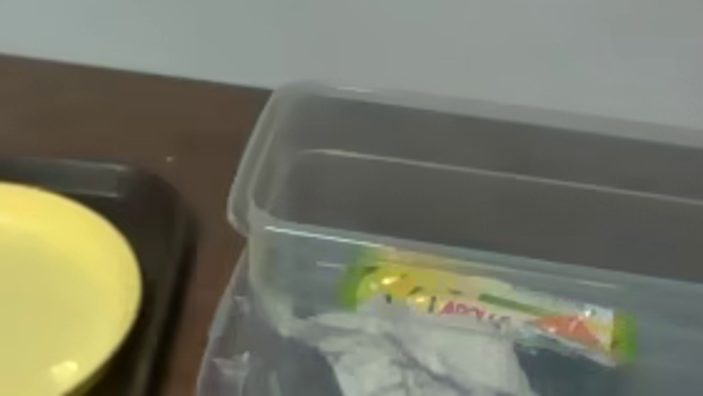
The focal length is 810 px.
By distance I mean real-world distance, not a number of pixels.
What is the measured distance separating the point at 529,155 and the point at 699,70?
0.914 feet

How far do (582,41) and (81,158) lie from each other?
350mm

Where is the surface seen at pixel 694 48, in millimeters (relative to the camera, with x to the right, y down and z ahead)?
(232, -102, 579)

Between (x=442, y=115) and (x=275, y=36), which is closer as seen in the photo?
(x=442, y=115)

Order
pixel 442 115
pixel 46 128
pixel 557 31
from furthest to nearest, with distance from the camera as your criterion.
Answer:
pixel 557 31
pixel 46 128
pixel 442 115

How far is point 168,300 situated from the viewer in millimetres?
378

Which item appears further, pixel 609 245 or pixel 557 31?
pixel 557 31

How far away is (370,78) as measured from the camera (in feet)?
1.986

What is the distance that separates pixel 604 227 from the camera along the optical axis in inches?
15.07

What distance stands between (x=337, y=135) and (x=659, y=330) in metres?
0.182

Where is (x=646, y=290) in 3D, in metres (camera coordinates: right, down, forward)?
(0.137, 0.043, 0.395)

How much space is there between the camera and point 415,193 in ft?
1.231

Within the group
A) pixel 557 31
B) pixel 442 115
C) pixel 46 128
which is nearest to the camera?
pixel 442 115

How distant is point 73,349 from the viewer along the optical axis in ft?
1.100

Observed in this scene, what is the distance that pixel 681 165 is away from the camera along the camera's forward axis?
0.368 metres

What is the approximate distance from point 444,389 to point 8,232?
0.236 meters

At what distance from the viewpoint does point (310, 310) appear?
0.343 meters

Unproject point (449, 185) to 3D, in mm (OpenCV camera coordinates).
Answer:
(43, -6, 374)

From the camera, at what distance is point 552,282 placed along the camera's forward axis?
1.245 feet

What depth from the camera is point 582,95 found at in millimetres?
600

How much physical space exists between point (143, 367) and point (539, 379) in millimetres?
171

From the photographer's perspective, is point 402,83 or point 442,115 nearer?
point 442,115

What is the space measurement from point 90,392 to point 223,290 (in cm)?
9.4
